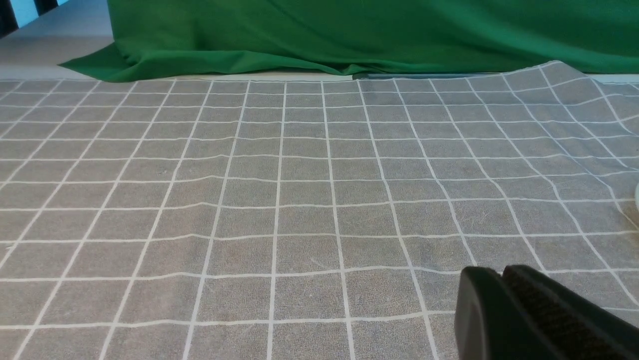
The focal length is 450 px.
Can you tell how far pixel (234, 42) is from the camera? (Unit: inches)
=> Roughly 24.2in.
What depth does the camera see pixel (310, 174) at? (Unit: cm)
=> Close to 41.4cm.
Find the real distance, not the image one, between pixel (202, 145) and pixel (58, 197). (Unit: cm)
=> I'd say 13.5cm.
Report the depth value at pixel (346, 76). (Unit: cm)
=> Approximately 61.6cm.
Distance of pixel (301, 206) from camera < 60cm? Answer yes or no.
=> Yes.
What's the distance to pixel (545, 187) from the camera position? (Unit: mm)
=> I'd say 400mm.
